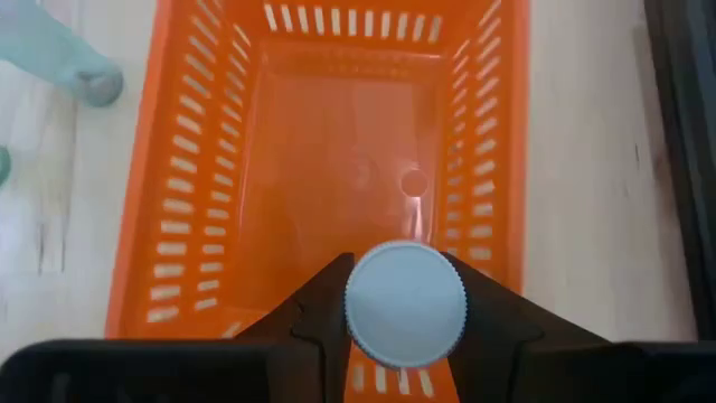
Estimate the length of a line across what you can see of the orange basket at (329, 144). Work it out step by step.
Physical size: about 11.4 cm
Opposite edges: (131, 169), (524, 169)
Size in pixels = 524 - 131 = 393 px
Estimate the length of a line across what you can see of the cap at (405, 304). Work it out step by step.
Physical size: about 2.7 cm
Opposite edges: (405, 242), (405, 366)
Size in pixels = 366 - 242 = 124 px
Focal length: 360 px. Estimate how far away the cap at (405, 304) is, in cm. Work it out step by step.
Distance from the camera = focal length * physical size / size in pixels = 360 * 2.7 / 124 = 7.8 cm
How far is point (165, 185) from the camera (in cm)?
11.3
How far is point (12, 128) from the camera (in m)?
0.168
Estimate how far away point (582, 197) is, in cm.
16.1
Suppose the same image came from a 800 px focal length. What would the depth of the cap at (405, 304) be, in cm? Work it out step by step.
Distance from the camera = focal length * physical size / size in pixels = 800 * 2.7 / 124 = 17.4 cm
